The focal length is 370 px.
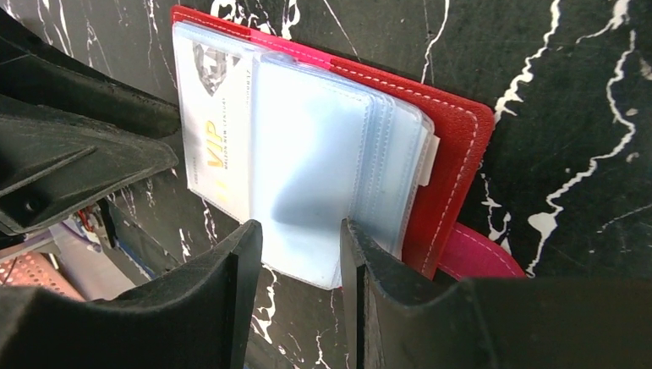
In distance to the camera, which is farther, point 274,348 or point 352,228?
point 274,348

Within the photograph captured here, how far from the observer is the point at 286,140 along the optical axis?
5.78 inches

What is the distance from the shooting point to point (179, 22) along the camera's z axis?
0.166 meters

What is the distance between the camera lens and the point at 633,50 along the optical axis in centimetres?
8.2

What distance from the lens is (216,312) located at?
8.0 centimetres

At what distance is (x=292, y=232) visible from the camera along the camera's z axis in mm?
170

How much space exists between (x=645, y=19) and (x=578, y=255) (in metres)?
0.061

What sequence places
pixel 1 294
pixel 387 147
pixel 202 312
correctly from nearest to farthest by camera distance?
pixel 1 294 < pixel 202 312 < pixel 387 147

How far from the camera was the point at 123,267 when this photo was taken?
43.2cm

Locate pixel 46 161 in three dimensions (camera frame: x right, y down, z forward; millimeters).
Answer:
(-128, -11, 164)

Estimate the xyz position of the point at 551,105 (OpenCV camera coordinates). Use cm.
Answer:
(5.8, -2.0, 9.5)

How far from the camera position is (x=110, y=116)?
0.193 meters

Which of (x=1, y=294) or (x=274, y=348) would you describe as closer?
(x=1, y=294)

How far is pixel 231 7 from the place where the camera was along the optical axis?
154 millimetres

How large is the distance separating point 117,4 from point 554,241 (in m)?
0.249

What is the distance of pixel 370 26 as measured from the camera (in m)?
0.118

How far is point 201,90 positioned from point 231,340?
0.121 metres

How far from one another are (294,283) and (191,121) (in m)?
0.104

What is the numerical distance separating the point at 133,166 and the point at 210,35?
0.073m

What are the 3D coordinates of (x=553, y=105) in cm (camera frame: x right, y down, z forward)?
(5.9, -2.0, 9.5)

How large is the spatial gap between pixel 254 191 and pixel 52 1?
24.0cm

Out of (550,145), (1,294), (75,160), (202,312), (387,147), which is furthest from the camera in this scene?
(75,160)
